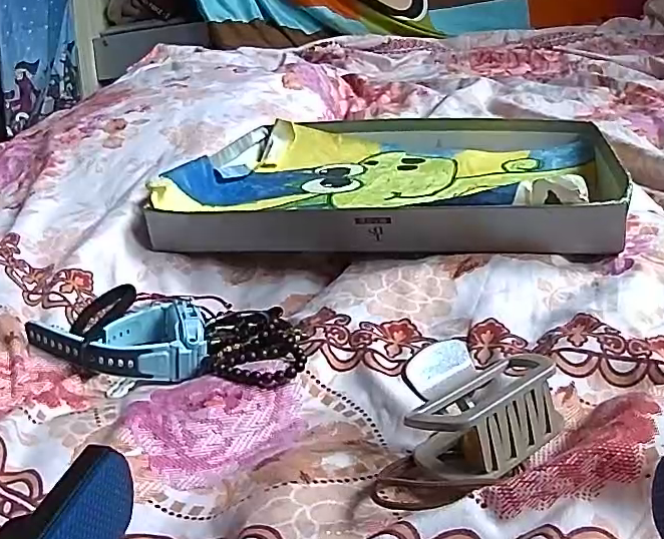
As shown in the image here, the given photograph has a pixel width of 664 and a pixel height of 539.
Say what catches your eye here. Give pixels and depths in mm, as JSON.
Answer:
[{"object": "beads", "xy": [258, 352], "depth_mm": 319}, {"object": "watch", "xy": [152, 347], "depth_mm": 330}]

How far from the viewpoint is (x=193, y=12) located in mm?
1486

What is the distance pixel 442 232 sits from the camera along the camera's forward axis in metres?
0.390

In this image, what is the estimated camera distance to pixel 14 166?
2.161 ft

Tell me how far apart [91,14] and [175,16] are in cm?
28.2

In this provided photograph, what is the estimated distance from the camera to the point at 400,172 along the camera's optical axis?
567mm

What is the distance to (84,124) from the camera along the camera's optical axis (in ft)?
2.263

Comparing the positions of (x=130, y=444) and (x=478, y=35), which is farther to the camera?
(x=478, y=35)

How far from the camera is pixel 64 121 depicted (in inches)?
28.83

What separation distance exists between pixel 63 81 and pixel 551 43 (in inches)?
49.43

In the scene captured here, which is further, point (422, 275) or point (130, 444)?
point (422, 275)

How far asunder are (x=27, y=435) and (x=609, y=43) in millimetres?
1500

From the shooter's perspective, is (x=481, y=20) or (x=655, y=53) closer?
(x=655, y=53)

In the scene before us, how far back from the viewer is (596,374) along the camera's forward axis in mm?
269

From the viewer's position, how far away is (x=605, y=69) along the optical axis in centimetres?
114.5

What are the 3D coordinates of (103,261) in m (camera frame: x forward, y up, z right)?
(0.431, 0.006, -0.168)

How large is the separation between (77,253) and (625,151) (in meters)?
0.516

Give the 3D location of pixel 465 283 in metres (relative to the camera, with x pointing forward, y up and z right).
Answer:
(0.364, -0.008, 0.080)
